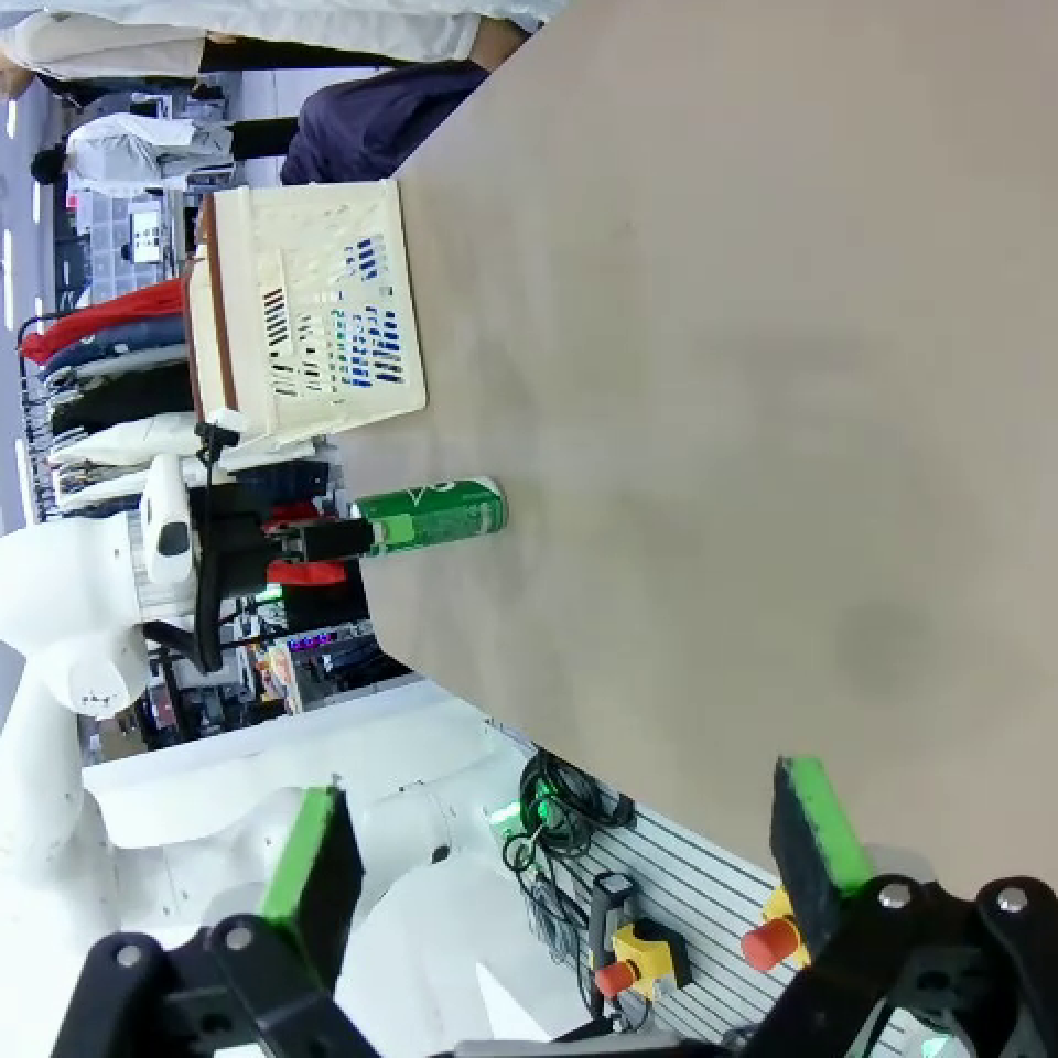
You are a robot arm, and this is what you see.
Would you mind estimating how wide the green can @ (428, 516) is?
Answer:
About 4.9 centimetres.
